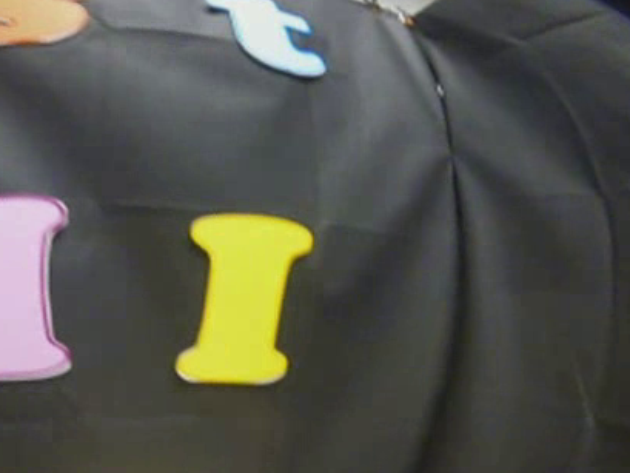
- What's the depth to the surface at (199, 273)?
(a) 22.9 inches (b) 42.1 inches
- (a)
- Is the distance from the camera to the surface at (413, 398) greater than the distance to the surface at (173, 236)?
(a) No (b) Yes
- (b)
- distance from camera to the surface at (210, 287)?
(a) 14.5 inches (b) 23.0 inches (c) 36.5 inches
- (b)
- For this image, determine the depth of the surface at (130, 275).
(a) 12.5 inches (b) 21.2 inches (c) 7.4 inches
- (b)
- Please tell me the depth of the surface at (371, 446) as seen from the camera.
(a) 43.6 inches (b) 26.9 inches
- (b)
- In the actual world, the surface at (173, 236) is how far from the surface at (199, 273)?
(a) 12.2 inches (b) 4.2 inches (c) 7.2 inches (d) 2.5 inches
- (d)
